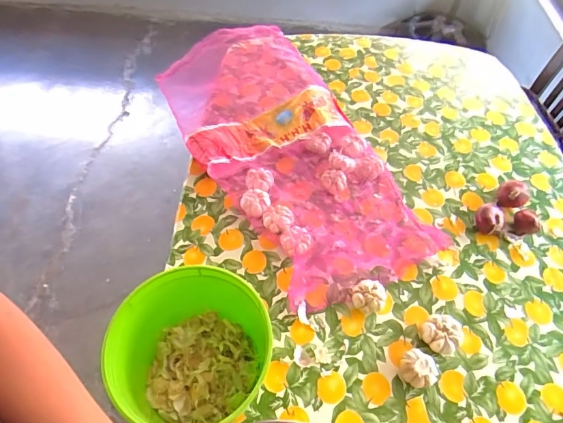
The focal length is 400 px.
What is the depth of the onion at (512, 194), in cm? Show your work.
Endpoints: (495, 194), (530, 194)
True size: about 7.3 cm
Size in pixels = 530 - 495 = 35 px
Distance = focal length * true size / size in pixels = 400 * 7.3 / 35 = 83.4 cm
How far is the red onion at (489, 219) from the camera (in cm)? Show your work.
Endpoints: (489, 203), (489, 234)
True size: about 6.4 cm
Size in pixels = 234 - 203 = 31 px
Distance = focal length * true size / size in pixels = 400 * 6.4 / 31 = 82.6 cm
